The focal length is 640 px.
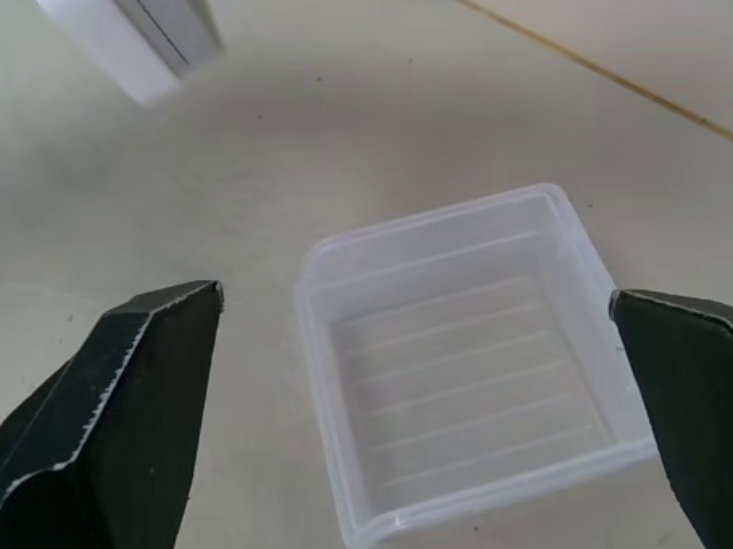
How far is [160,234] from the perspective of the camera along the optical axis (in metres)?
0.291

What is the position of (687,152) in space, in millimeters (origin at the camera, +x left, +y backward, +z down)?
(-145, -286, -55)

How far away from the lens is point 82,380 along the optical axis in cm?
6.6

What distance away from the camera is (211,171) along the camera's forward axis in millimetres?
307

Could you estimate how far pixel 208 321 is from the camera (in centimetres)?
10.0

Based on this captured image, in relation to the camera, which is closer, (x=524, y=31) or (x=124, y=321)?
(x=124, y=321)

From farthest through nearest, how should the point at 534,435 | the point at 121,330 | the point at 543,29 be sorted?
the point at 543,29, the point at 534,435, the point at 121,330

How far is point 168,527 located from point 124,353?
2.4 cm

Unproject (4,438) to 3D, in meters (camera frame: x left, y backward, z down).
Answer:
(0.034, -0.061, 0.016)

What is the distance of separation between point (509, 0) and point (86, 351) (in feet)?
1.136

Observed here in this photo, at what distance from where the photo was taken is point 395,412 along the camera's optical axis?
0.239m

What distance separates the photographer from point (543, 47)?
13.06 inches

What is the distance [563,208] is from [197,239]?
0.159 metres

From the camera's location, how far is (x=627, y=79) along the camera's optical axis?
314 mm

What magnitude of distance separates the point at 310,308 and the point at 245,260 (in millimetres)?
39

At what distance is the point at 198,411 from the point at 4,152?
29.7cm

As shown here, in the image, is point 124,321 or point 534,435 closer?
point 124,321

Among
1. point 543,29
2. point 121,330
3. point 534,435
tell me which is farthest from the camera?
point 543,29

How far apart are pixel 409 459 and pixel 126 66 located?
0.157 m

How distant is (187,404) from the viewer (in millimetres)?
87

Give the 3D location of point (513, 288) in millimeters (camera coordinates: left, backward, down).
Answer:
(-59, -260, 6)

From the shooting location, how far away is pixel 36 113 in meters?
0.340

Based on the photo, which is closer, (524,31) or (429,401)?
(429,401)
